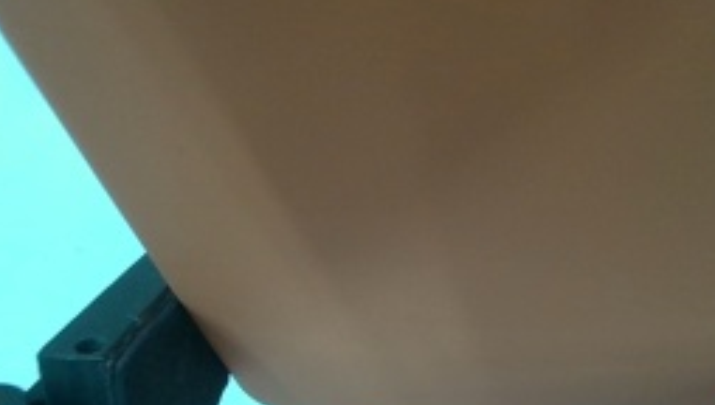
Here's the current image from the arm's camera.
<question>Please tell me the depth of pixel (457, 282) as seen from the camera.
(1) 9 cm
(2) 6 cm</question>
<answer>(2) 6 cm</answer>
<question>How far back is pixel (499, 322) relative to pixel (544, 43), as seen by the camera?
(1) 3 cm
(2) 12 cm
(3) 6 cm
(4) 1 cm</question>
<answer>(1) 3 cm</answer>
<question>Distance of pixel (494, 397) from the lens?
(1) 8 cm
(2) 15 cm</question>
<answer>(1) 8 cm</answer>
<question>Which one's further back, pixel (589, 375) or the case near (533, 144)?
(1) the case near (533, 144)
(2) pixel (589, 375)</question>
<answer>(2) pixel (589, 375)</answer>
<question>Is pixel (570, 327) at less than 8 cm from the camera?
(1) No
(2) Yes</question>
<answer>(2) Yes</answer>
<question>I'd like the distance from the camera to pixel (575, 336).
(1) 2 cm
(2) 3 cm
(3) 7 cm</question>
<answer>(3) 7 cm</answer>
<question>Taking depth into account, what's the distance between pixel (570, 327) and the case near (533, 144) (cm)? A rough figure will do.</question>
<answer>3 cm</answer>
